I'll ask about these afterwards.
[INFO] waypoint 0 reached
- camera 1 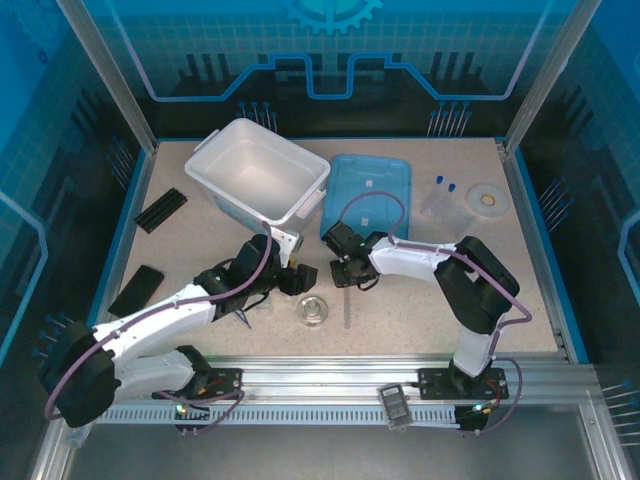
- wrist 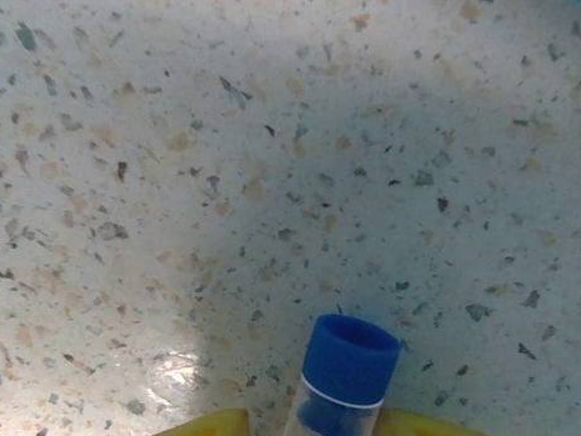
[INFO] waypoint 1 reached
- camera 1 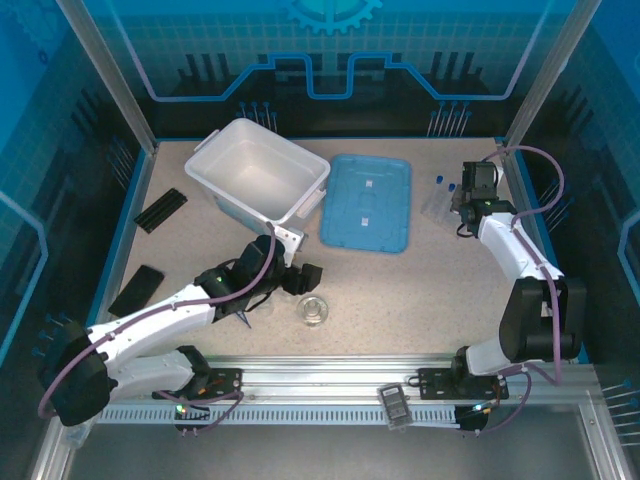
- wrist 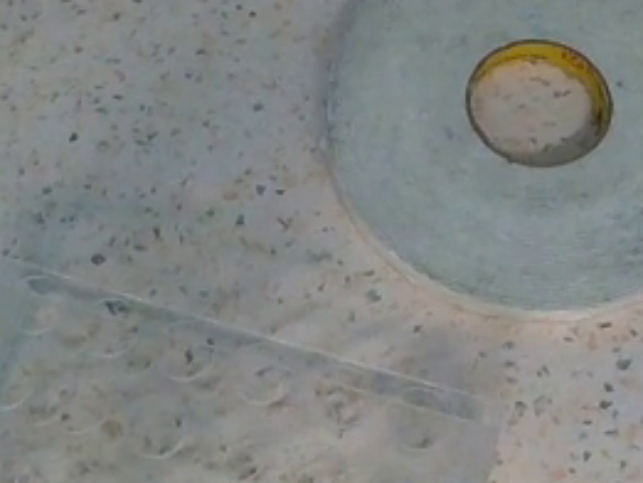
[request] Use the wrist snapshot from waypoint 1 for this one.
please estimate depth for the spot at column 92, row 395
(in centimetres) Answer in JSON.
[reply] {"value_cm": 25.5}
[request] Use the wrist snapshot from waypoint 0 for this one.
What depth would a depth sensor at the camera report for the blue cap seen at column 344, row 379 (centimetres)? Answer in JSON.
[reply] {"value_cm": 8.1}
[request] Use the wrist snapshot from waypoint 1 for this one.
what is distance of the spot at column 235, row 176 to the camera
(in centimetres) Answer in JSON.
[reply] {"value_cm": 27.9}
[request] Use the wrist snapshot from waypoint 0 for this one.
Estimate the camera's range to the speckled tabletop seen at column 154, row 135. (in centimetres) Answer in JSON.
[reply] {"value_cm": 9.2}
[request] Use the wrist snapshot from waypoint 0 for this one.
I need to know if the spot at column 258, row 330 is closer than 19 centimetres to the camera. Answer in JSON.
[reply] {"value": true}
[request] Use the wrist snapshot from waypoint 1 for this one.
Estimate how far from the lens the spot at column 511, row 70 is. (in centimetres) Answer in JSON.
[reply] {"value_cm": 28.6}
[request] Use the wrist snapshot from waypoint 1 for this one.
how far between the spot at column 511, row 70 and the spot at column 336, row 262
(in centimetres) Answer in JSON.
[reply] {"value_cm": 7.9}
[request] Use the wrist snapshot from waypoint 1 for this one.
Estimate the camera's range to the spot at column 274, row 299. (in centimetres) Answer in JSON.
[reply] {"value_cm": 26.4}
